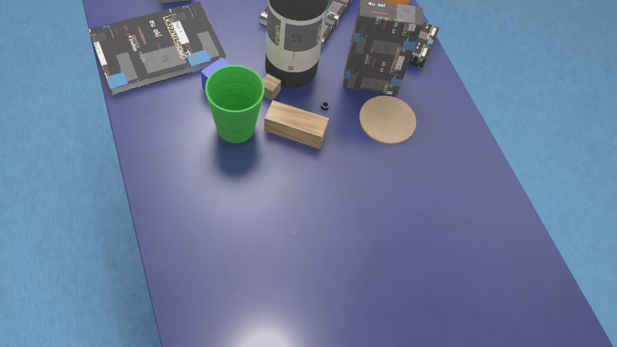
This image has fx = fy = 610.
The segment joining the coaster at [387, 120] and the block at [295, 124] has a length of 16 centimetres.
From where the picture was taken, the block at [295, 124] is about 92 centimetres away.
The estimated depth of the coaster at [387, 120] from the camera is 98 centimetres.
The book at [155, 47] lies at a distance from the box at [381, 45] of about 37 centimetres.
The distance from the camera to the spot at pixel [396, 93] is 100 centimetres.
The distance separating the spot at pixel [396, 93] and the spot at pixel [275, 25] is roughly 24 centimetres.
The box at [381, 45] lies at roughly 91 centimetres from the camera.
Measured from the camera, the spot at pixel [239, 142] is 93 centimetres away.
